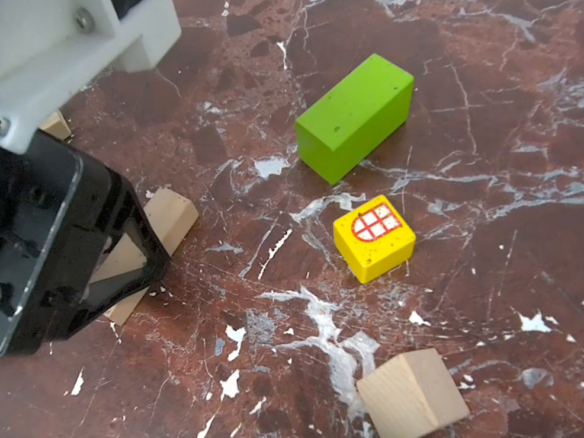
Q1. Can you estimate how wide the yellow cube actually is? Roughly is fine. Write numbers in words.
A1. three centimetres

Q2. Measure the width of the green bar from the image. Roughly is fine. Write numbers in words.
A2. four centimetres

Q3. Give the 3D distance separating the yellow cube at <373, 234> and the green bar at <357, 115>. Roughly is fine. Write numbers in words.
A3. six centimetres

